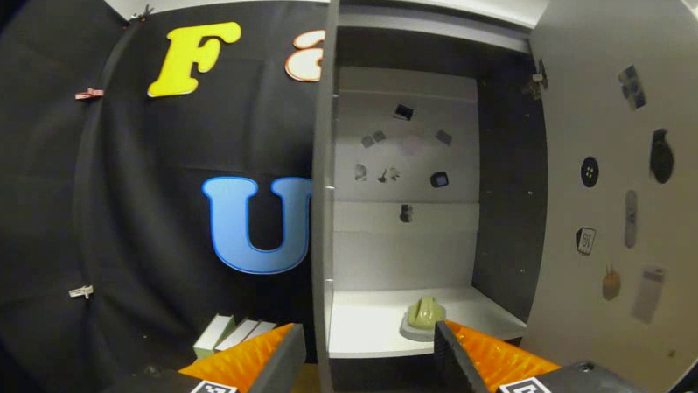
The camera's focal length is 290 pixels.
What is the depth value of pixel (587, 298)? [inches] 9.7 in
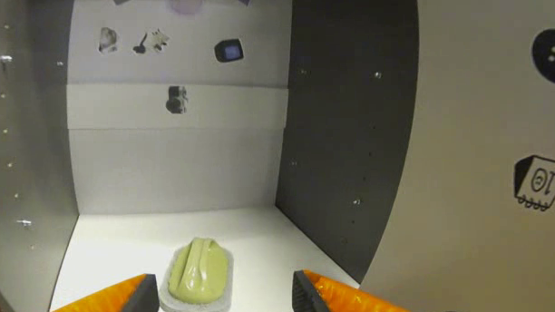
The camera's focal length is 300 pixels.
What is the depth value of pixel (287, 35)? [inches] 19.0 in
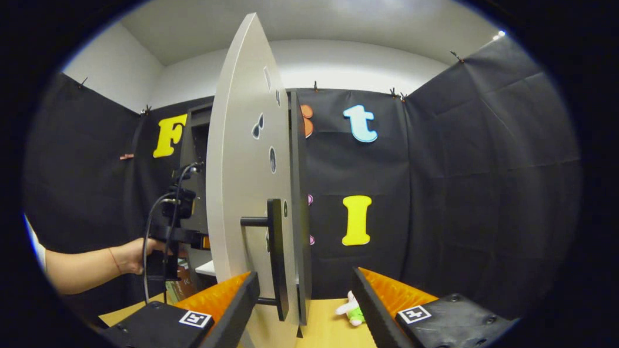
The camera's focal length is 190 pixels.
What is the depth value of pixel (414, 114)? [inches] 39.0 in
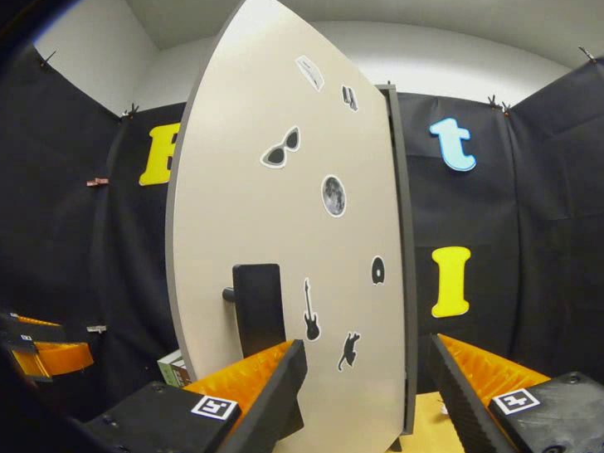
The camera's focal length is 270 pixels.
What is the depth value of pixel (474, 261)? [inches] 34.9 in
